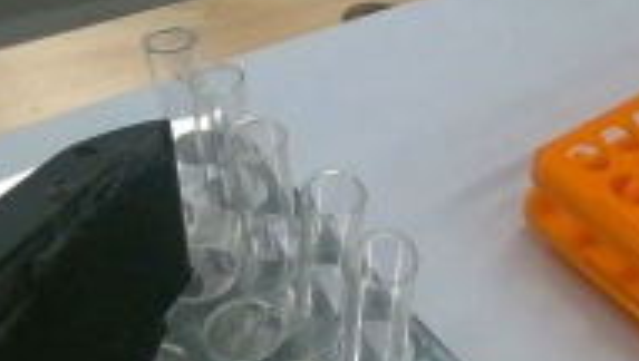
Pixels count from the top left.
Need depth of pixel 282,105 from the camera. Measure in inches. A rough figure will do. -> It's about 15 in away.
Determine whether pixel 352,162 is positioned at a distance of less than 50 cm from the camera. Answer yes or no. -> Yes
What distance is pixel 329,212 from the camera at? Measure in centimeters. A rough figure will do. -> 17 cm, roughly.
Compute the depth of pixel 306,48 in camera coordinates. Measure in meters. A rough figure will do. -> The depth is 0.42 m.
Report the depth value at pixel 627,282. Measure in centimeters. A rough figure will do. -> It's 27 cm away.
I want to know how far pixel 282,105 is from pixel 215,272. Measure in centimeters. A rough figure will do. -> I get 19 cm.
